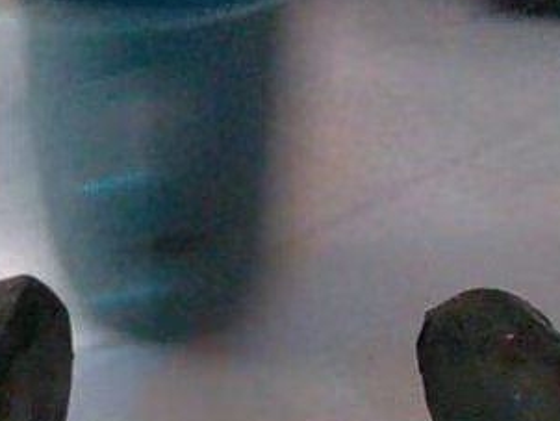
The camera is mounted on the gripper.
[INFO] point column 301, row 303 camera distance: 21.4 centimeters
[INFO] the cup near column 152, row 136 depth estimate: 16.5 centimeters
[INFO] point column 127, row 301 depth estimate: 18.6 centimeters
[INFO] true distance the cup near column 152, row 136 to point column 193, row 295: 4.4 centimeters
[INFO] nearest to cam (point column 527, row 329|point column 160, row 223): point column 527, row 329
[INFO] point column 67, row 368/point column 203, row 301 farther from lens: point column 203, row 301
